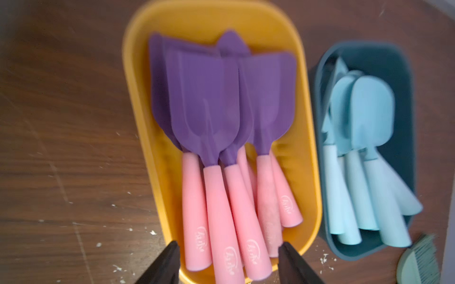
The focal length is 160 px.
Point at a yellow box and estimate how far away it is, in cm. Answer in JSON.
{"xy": [196, 21], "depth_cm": 14.9}
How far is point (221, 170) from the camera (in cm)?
16.9
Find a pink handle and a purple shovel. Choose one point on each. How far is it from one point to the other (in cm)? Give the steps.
Pink handle: at (228, 269), depth ≈ 13.9 cm
Purple shovel: at (202, 77), depth ≈ 15.1 cm
Offset in the image plane ≈ 16.4 cm
Depth offset = 15.1 - 13.9 = 1.2 cm
Straight-line distance = sqrt(offset in the image plane^2 + depth offset^2) = sqrt(16.4^2 + 1.2^2) = 16.4 cm
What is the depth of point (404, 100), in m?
0.237
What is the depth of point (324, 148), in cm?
20.8
